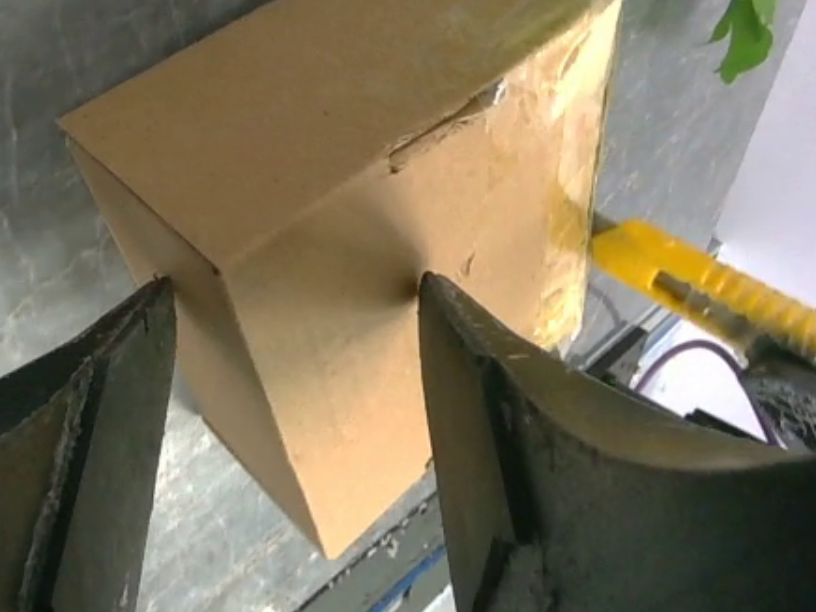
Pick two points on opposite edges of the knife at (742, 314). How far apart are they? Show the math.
True size: about 1.7 cm
Endpoints: (728, 343), (759, 281)
Size in pixels = sqrt((759 - 728)^2 + (343 - 281)^2) = 69 px
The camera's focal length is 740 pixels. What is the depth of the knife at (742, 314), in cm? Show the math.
Distance = focal length * true size / size in pixels = 740 * 1.7 / 69 = 18.2 cm
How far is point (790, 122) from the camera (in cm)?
66.9
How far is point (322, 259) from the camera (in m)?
0.125
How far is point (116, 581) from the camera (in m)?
0.101
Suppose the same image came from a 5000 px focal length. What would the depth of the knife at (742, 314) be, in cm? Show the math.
Distance = focal length * true size / size in pixels = 5000 * 1.7 / 69 = 123.2 cm
